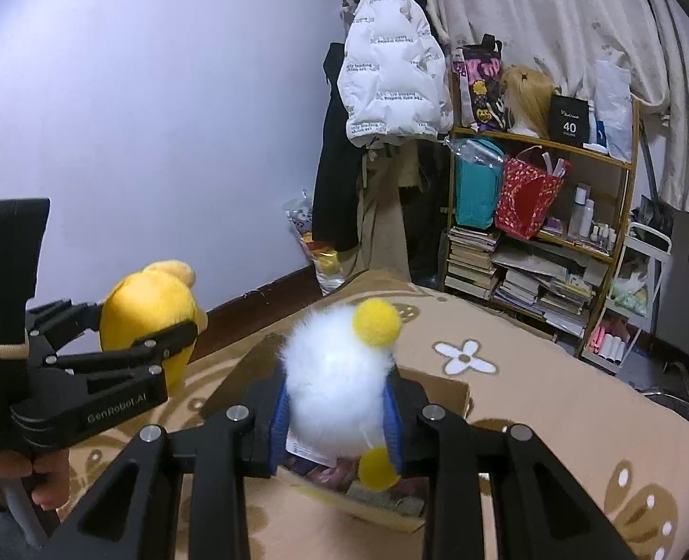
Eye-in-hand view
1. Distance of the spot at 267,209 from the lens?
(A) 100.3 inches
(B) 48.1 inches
(B) 48.1 inches
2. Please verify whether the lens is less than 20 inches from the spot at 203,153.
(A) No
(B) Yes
(A) No
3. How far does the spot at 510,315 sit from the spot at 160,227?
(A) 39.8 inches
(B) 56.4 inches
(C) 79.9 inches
(B) 56.4 inches
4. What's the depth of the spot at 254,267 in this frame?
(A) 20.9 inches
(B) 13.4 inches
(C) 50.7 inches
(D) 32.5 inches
(C) 50.7 inches
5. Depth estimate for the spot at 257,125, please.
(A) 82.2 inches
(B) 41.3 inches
(B) 41.3 inches
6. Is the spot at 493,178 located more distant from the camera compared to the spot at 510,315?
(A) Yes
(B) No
(B) No
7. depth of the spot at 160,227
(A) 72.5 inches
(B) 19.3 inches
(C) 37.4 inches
(C) 37.4 inches
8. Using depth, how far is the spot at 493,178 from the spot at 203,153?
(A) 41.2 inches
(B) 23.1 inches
(A) 41.2 inches
